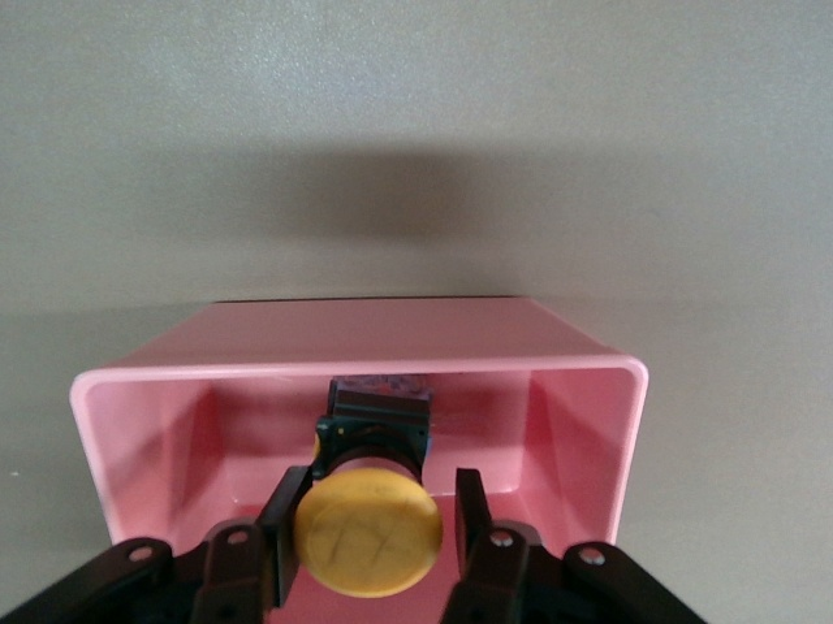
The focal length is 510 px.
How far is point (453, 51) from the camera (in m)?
0.17
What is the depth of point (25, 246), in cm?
17.4
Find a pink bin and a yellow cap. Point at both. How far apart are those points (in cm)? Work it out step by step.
Pink bin: at (195, 423), depth ≈ 18.0 cm
Yellow cap: at (368, 525), depth ≈ 12.3 cm
Difference across the image ≈ 6.9 cm
Depth difference = 18.0 - 12.3 = 5.7 cm
Total distance = sqrt(difference across the image^2 + depth difference^2) = sqrt(6.9^2 + 5.7^2) = 8.9 cm
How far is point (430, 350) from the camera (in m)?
0.14
